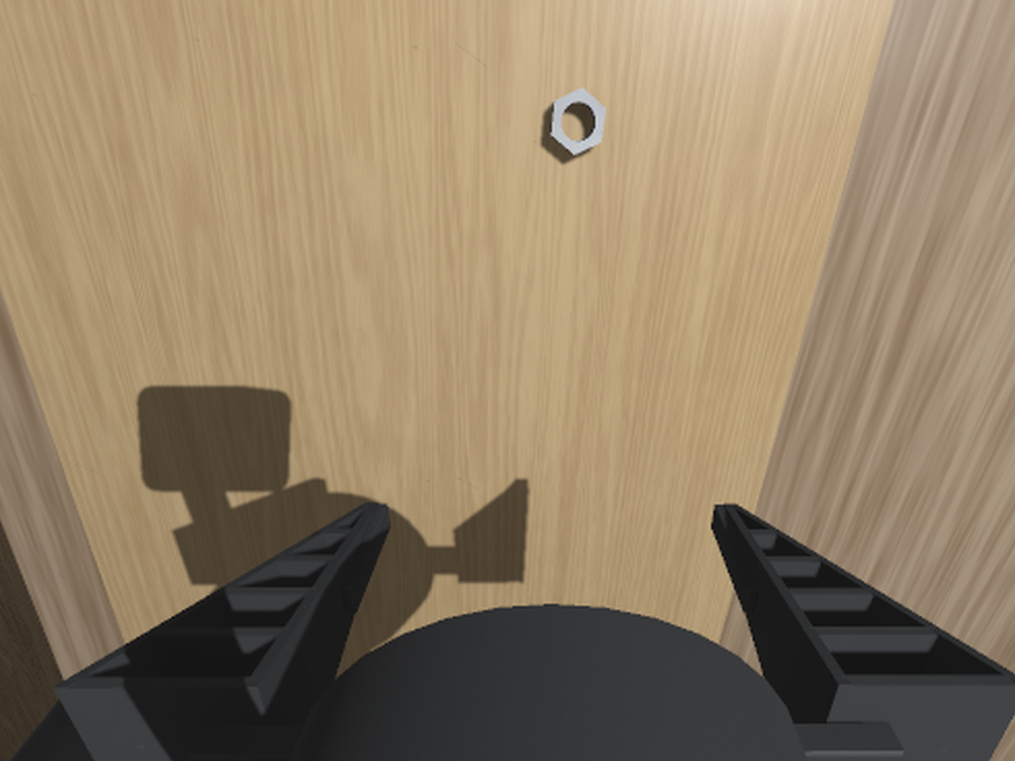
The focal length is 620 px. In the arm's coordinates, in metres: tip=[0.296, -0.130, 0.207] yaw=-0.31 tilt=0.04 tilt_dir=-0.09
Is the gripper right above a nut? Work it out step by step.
Nut: pixel (594, 110)
Spot straight below the gripper: (540, 347)
Error right in the picture ≈ 0.019 m
Error up in the picture ≈ 0.093 m
Picture right, in the arm's axes = (cos(yaw), sin(yaw)) = (cos(-0.31), sin(-0.31)) = (0.952, -0.305)
Picture up, in the arm's axes = (-sin(yaw), cos(yaw)) = (0.305, 0.952)
Move = error right * picture right + error up * picture up = 0.019 * (0.952, -0.305) + 0.093 * (0.305, 0.952) = (0.046, 0.083) m
Goal = tip + move = (0.296, -0.130) + (0.046, 0.083) = (0.342, -0.047) m
Length of the move = sqrt(0.046^2 + 0.083^2) = 0.095 m
Lined up (within 0.02 m)? 0.095 >= 0.02, so no
